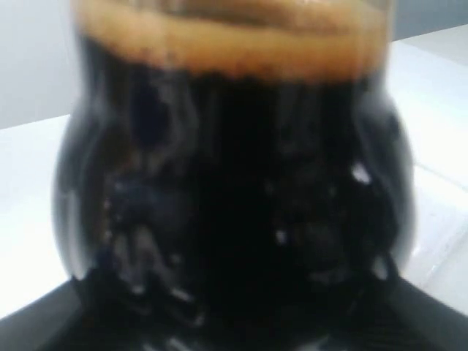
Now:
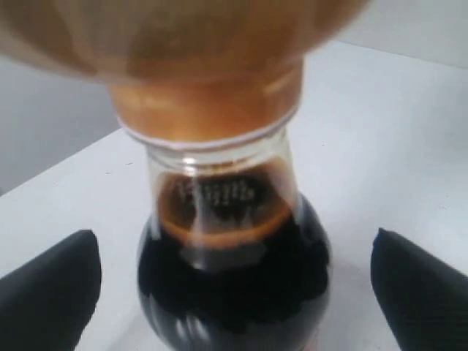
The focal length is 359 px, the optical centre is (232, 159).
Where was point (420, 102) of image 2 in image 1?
out of view
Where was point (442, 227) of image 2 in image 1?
out of view
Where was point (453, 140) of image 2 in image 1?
out of view
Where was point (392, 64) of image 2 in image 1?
out of view
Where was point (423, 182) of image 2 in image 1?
out of view
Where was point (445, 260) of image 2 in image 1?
out of view
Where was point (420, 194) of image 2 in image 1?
out of view
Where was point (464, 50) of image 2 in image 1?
out of view
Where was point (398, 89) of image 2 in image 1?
out of view
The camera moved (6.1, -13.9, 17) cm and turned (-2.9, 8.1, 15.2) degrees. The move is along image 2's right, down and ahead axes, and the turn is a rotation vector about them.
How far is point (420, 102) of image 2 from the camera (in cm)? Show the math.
Match in image 1: out of view, so can't triangulate
Depth by eye ≈ 46.3 cm
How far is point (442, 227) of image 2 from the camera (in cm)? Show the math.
Match in image 1: out of view, so can't triangulate
Depth by eye ≈ 31.1 cm
